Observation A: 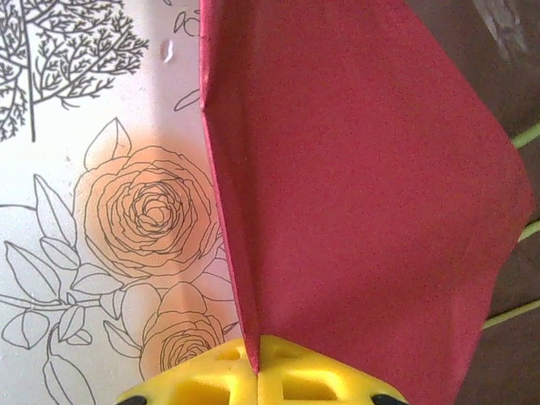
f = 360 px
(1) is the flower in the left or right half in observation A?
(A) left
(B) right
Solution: (A) left
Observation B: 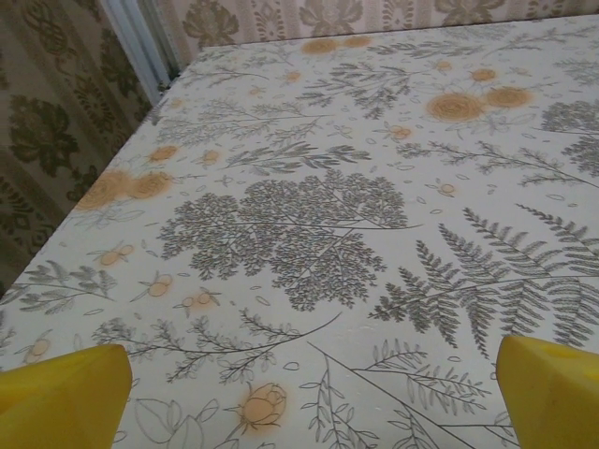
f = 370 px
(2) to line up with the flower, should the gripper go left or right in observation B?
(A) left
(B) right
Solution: (B) right
